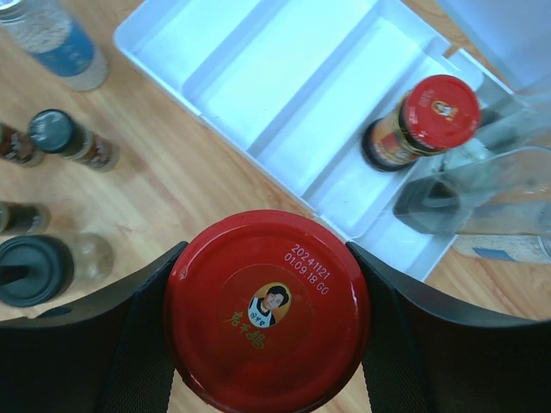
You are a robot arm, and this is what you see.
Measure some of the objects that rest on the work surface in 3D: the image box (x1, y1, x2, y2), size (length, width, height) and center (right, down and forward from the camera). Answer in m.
spice bottle: [362, 75, 480, 171], [0.063, 0.061, 0.140], [0.138, -0.076, 0.353] m
spice bottle: [28, 109, 119, 172], [0.041, 0.037, 0.106], [-0.201, -0.063, 0.343] m

